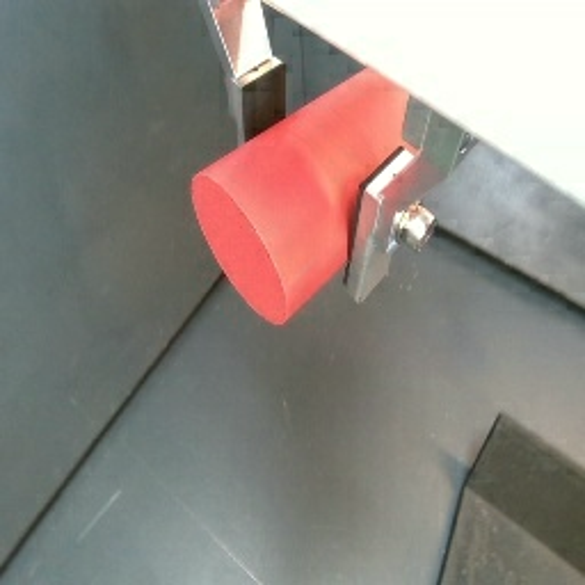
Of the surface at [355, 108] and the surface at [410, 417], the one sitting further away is the surface at [410, 417].
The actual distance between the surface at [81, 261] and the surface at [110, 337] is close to 4 centimeters.
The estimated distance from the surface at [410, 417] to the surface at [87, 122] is 26 centimeters.
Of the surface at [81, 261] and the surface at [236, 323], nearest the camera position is the surface at [81, 261].
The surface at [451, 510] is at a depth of 22 centimeters.
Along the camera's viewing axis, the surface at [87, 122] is 23 centimeters out.
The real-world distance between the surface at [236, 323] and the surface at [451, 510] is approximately 17 centimeters.
